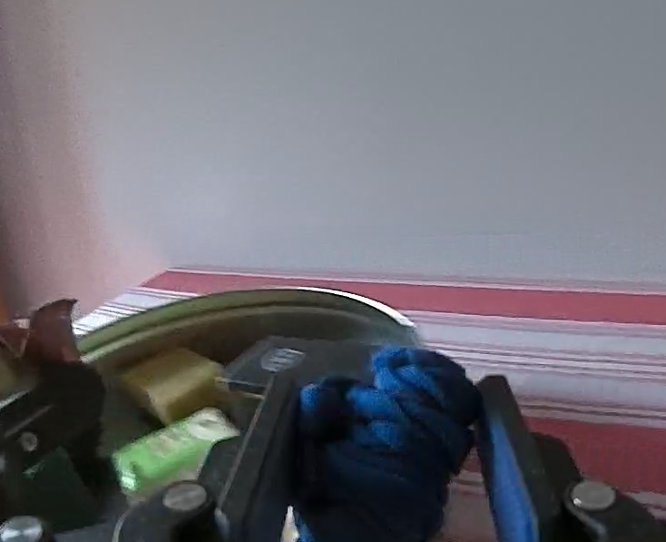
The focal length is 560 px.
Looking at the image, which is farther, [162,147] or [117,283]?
[117,283]

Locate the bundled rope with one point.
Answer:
(383, 447)

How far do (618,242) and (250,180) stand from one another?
37.7 cm

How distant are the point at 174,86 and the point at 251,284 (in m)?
0.243

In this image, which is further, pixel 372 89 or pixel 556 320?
pixel 372 89

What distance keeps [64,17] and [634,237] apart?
29.14 inches

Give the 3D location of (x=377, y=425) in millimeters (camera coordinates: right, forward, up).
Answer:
(8, 105, -30)

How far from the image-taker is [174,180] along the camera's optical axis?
649 mm

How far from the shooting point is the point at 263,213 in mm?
603

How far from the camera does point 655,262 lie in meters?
0.417

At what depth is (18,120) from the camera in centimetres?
78.1

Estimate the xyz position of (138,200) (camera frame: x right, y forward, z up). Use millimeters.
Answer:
(-256, 697, 90)

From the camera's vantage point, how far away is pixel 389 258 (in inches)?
21.54

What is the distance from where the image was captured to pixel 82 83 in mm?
673

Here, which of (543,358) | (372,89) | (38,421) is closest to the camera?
(38,421)

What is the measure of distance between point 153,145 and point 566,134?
47.2 centimetres

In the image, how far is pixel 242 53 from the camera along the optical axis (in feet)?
1.757

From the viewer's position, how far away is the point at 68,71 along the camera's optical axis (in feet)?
2.228
